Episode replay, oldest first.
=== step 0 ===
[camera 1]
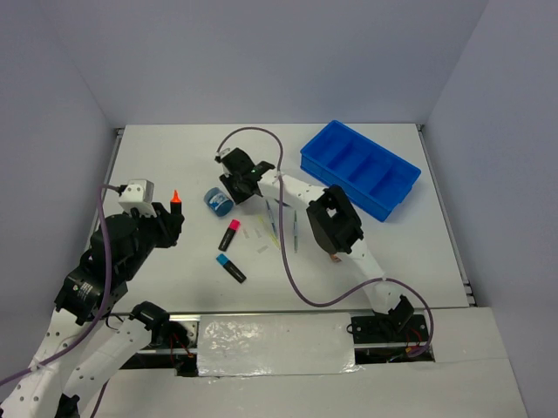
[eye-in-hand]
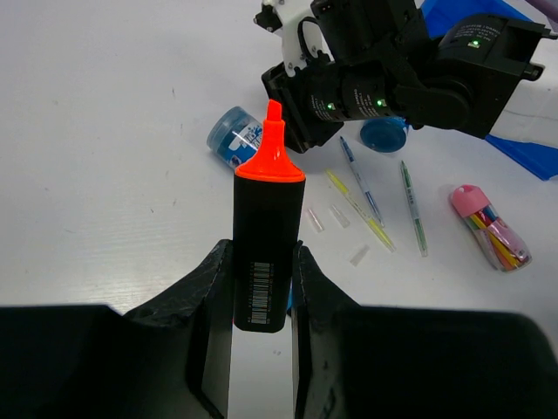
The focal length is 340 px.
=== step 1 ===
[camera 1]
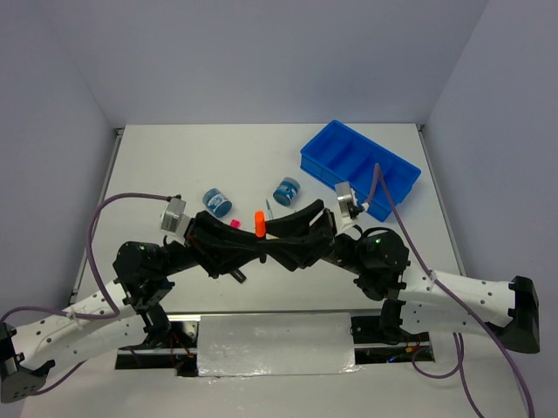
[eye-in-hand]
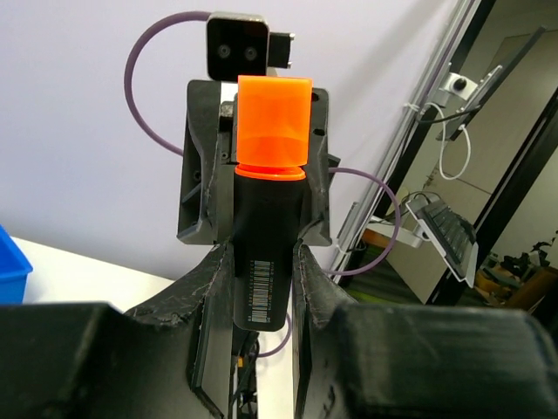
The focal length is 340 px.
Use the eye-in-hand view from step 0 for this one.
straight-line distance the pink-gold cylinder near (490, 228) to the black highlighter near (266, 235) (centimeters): 44.9
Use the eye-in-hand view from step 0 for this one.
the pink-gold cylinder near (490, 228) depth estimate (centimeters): 47.0
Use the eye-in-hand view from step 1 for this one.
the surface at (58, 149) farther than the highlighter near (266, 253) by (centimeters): 57.4
